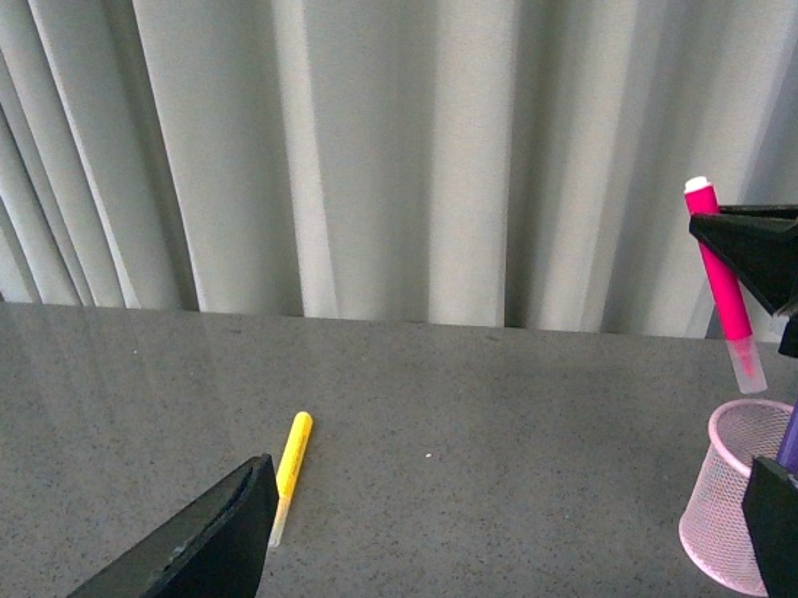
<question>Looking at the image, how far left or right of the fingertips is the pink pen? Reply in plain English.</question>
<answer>The horizontal offset in the image from the tool tip to the pink pen is 4.8 in to the right.</answer>
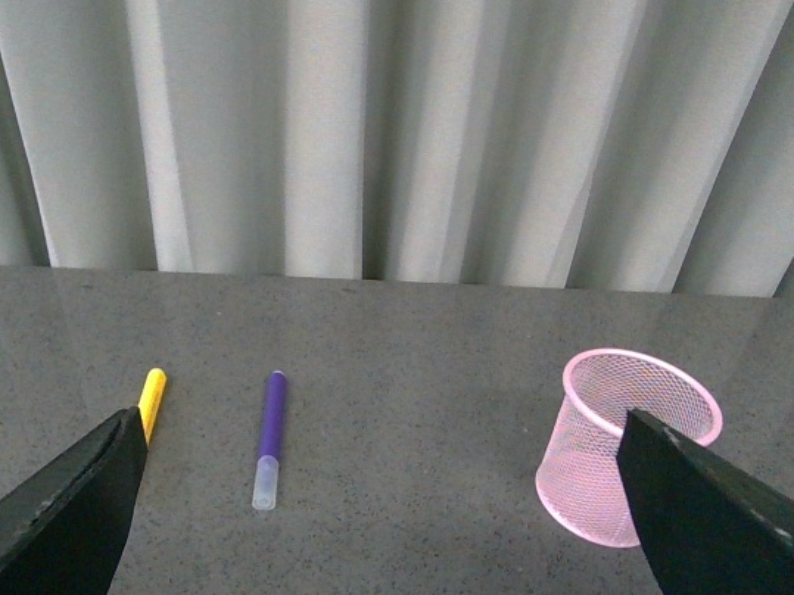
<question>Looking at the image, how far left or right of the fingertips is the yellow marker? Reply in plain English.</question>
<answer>The horizontal offset in the image from the tool tip to the yellow marker is 5.7 in to the left.</answer>
